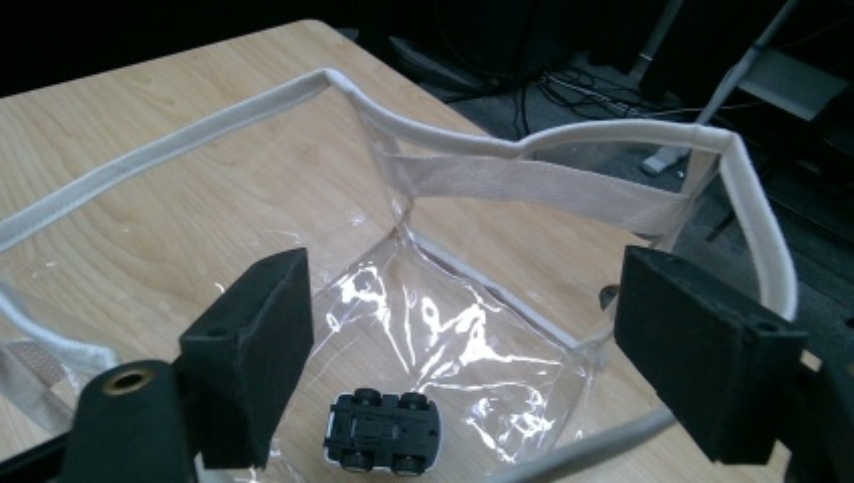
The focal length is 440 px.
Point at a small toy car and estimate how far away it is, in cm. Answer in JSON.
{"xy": [383, 431], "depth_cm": 24.0}
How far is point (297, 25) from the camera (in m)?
0.575
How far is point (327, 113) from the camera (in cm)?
47.1
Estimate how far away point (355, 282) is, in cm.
34.4
